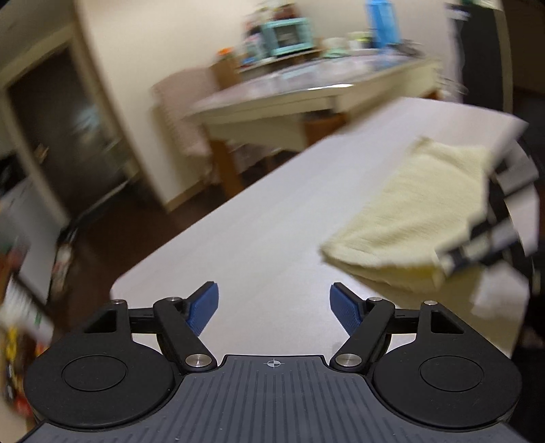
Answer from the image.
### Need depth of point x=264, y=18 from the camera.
144.9 cm

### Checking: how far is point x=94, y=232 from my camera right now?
206.8 cm

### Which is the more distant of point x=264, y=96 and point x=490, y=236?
Point x=264, y=96

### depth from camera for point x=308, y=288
21.8 cm

